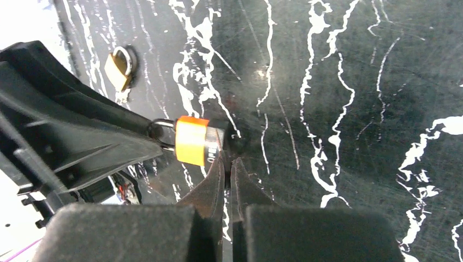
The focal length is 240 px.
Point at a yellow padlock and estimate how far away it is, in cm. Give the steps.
Location: (118, 67)
Endpoints: (112, 53), (127, 83)
Size in the image = √((127 − 112)² + (83 − 53)²) = 34 px
True size ≈ 3.9 cm
Depth = focal length × true size ÷ size in the image = 240 × 3.9 ÷ 34 = 27.5 cm
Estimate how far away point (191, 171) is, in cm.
28.3
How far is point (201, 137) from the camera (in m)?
0.19
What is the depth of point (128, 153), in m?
0.20
